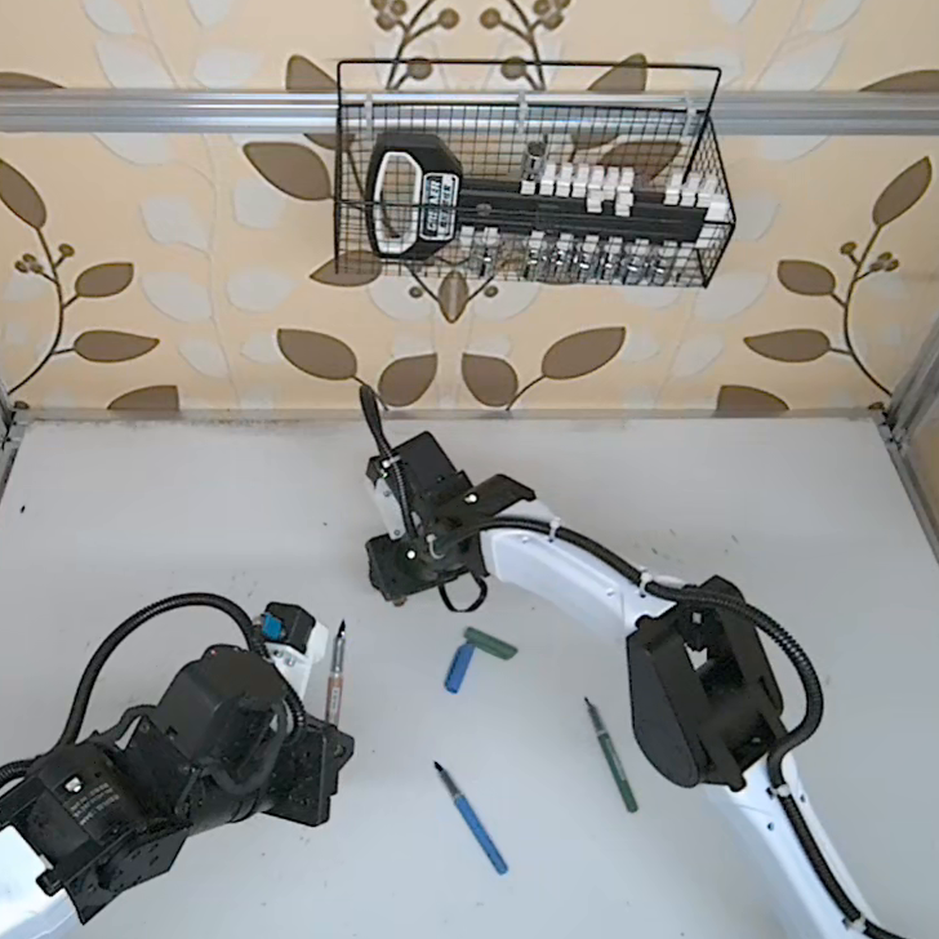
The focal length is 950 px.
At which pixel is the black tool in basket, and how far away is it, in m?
(421, 199), 0.846 m
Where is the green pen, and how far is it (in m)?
(632, 805), 0.899 m
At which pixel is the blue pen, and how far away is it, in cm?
(474, 820), 88.5 cm
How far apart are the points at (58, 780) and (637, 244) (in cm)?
66.9
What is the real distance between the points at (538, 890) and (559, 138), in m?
0.713
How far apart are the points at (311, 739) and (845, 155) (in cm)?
81.7
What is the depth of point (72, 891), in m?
0.488
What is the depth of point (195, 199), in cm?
102.1
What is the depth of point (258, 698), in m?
0.556
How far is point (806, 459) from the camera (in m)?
1.172
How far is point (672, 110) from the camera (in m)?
0.907
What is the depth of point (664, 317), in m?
1.140
